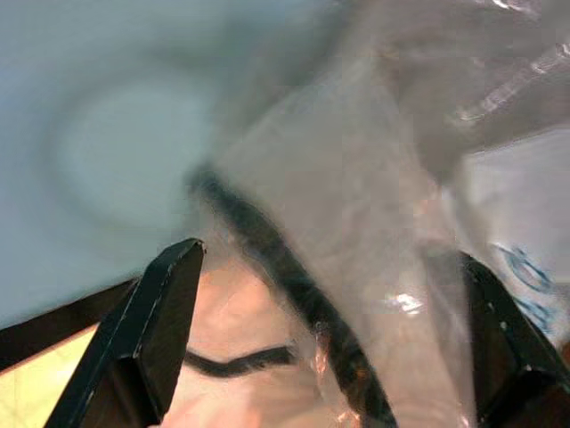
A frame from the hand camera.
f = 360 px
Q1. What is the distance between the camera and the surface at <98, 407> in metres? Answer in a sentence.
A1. I'd estimate 0.063 m.

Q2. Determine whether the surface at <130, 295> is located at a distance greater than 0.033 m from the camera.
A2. Yes.

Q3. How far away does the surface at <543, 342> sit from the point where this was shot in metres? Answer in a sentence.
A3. Its depth is about 0.073 m.

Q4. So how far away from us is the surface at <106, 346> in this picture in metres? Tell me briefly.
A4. 0.068 m from the camera.

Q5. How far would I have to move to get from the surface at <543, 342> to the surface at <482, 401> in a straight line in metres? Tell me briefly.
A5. Close to 0.018 m.

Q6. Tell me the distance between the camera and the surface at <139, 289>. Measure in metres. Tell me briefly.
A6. Estimated at 0.076 m.

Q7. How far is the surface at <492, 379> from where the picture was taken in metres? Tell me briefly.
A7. Roughly 0.079 m.

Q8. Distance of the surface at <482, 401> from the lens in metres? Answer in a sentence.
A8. That's 0.076 m.

